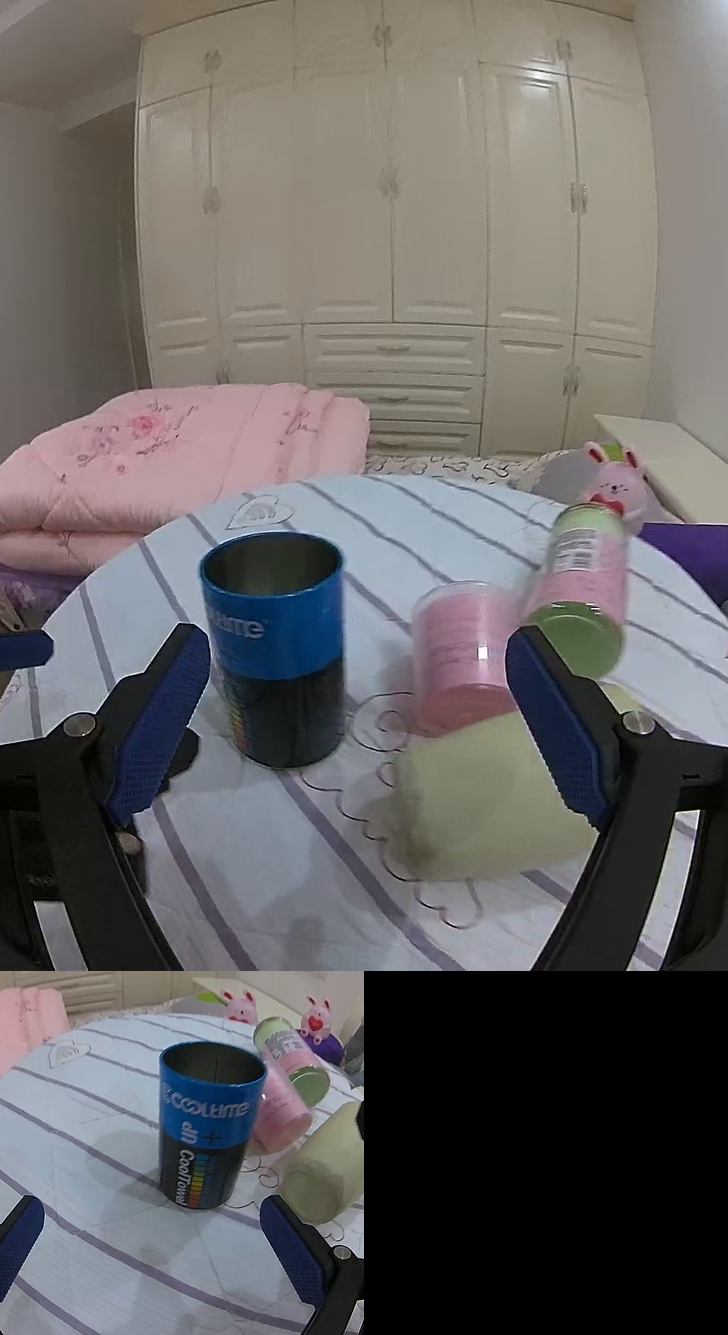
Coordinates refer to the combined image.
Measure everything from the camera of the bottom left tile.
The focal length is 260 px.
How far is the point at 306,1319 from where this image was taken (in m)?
0.148

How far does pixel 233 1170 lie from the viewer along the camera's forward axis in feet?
0.575

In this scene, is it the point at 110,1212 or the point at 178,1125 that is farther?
the point at 110,1212

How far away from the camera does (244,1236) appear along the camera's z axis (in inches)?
7.44

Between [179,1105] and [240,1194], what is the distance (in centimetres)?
10.8

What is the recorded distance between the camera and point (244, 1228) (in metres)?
0.194

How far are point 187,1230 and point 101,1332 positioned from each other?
0.316 ft

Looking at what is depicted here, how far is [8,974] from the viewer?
114.7 cm

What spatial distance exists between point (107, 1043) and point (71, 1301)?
320 mm

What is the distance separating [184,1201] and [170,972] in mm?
2023

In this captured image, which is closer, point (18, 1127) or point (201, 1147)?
point (201, 1147)

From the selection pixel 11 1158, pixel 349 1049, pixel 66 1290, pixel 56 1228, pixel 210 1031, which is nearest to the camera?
pixel 66 1290

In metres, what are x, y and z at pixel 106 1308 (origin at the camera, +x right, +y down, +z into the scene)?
(-0.045, 0.103, 0.143)

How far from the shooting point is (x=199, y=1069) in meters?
0.172

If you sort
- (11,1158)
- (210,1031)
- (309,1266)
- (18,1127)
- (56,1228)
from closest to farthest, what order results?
(309,1266)
(56,1228)
(11,1158)
(18,1127)
(210,1031)

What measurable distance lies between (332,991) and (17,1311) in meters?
1.480

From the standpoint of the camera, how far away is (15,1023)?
2.379 ft

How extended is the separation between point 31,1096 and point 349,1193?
32.2cm

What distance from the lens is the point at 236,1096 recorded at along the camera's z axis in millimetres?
129

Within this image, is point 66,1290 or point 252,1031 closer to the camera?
point 66,1290

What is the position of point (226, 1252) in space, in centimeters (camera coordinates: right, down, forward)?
(3.3, 7.3, 18.0)

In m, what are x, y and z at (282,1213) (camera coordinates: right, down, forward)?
(0.041, 0.025, 0.098)

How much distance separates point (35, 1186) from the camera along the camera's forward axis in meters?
0.190
